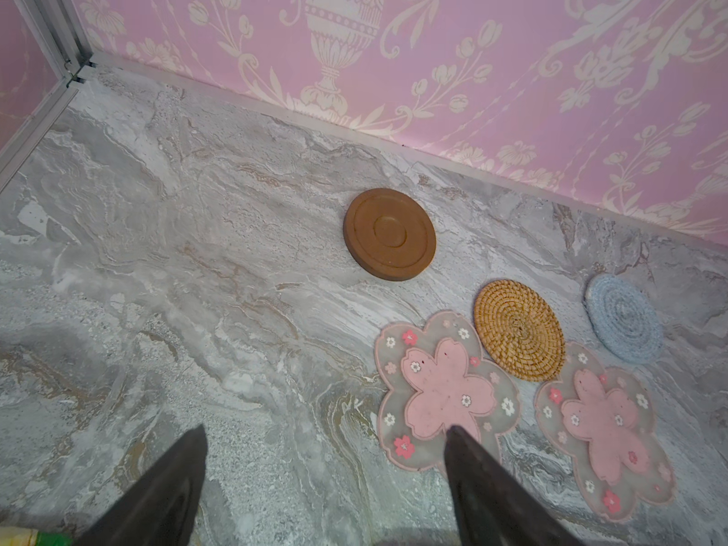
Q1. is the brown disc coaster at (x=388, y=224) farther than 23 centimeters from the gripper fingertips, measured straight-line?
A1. Yes

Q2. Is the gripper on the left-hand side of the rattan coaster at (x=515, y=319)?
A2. Yes

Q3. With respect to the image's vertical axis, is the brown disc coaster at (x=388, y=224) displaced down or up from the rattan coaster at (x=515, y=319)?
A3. up

